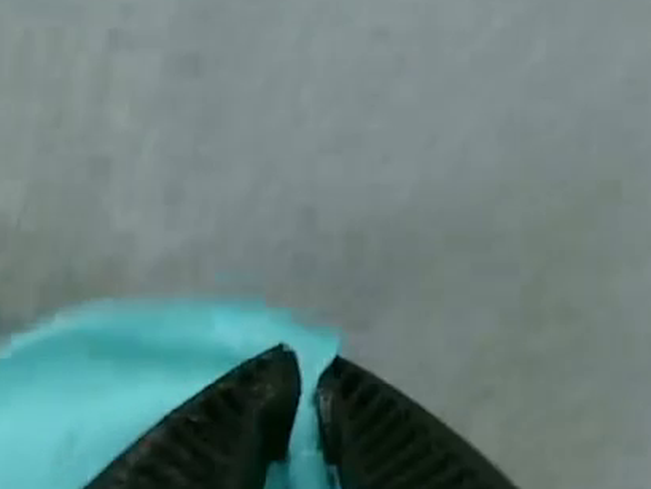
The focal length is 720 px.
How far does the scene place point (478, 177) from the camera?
0.396m

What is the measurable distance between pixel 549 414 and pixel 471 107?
17.3 cm

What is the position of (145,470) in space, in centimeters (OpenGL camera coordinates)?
(-2.5, -3.1, -9.9)

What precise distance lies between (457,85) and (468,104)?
0.013m

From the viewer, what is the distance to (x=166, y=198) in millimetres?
356

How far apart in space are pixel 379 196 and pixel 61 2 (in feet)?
0.609

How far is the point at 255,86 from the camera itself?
15.07 inches

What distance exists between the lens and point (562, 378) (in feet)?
1.229

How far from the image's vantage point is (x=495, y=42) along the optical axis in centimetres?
41.9

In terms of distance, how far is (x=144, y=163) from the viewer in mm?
358

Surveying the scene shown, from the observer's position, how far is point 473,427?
35.8 cm

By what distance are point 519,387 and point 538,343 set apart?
0.027m

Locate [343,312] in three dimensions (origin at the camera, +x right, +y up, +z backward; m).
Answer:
(0.009, -0.034, -0.359)

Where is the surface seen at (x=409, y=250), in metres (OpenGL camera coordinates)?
(0.044, -0.003, -0.376)

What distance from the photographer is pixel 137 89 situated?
1.207ft

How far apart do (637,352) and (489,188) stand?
0.396 ft

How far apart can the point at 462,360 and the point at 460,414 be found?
2.7cm

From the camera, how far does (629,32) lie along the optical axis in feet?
1.443

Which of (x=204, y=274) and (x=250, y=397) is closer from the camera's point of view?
(x=250, y=397)

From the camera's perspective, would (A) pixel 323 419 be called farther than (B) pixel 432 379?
No

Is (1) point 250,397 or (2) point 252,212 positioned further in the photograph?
(2) point 252,212

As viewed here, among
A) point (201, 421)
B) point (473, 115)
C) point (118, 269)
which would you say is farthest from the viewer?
point (473, 115)

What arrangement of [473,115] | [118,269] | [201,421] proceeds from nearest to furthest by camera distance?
1. [201,421]
2. [118,269]
3. [473,115]
